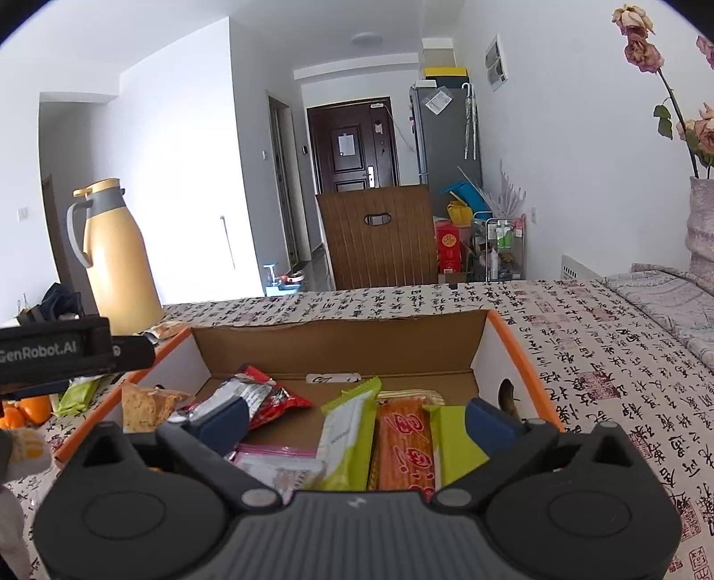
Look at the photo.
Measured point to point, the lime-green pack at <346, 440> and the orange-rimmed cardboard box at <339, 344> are 0.142 m apart.
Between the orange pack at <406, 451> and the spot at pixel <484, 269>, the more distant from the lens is the spot at pixel <484, 269>.
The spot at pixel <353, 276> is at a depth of 1.116 m.
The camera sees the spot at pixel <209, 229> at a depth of 2.615 m.
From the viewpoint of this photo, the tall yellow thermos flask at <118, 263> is 0.494 m away.
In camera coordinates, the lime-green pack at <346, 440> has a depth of 0.200 m.
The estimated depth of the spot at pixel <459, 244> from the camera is 1.817 m.
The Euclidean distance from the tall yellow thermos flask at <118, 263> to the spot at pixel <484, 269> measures 1.903 m.
